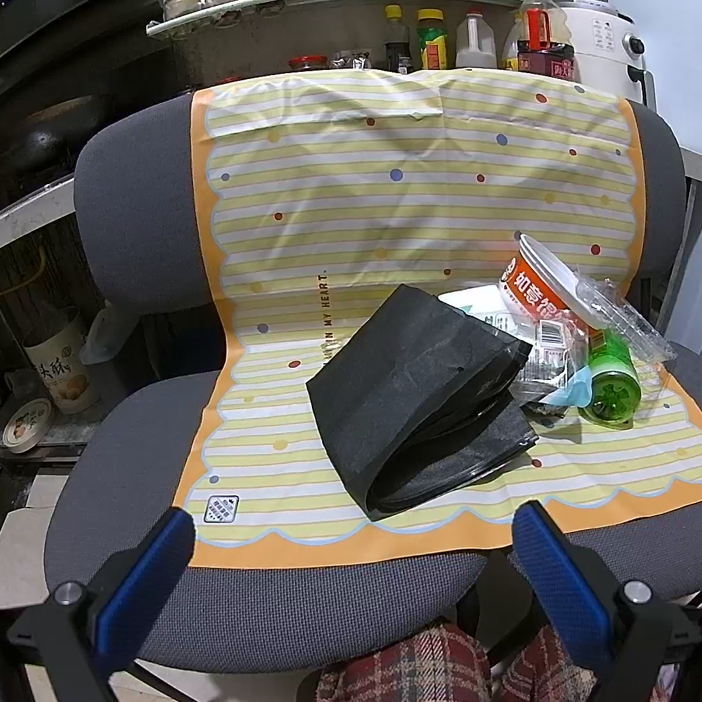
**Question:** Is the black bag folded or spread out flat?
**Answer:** Folded

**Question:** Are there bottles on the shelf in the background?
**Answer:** Yes, several bottles are standing on the shelf.

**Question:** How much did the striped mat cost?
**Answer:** Can't tell from the photo.

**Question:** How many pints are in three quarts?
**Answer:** Six pints

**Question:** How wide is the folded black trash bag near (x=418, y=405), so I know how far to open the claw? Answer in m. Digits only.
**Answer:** 0.202

